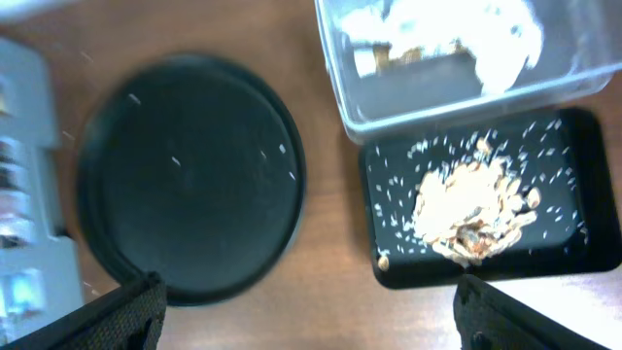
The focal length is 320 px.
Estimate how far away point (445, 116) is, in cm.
38.1
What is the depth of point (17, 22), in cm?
54.4
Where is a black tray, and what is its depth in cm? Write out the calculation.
Location: (579, 248)
Edge pixels: (480, 123), (501, 278)
Apparent span = √((501 - 480)² + (278 - 123)²) = 156 px
Real span ≈ 19.3 cm
Depth = focal length × real span / apparent span = 320 × 19.3 / 156 = 39.6 cm
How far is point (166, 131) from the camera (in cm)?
47.7
